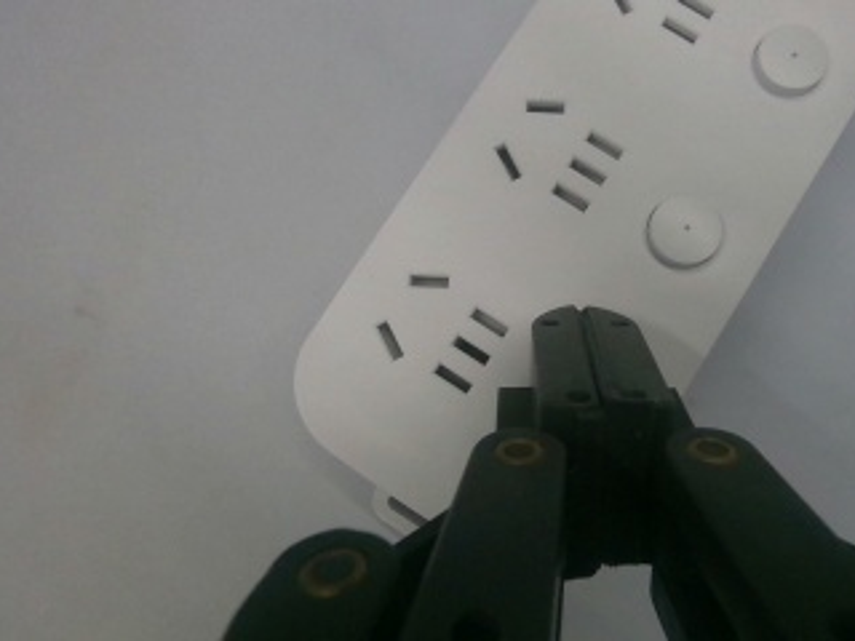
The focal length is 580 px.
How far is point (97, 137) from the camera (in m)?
0.15
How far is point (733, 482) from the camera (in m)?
0.06
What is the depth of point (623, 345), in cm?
8.3
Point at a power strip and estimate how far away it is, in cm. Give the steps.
Pixel: (591, 201)
Endpoints: (449, 126), (729, 317)
Apparent span = √((729 - 449)² + (317 - 126)²) = 339 px
Actual span ≈ 6.6 cm
Depth = focal length · actual span / apparent span = 580 · 6.6 / 339 = 11.3 cm
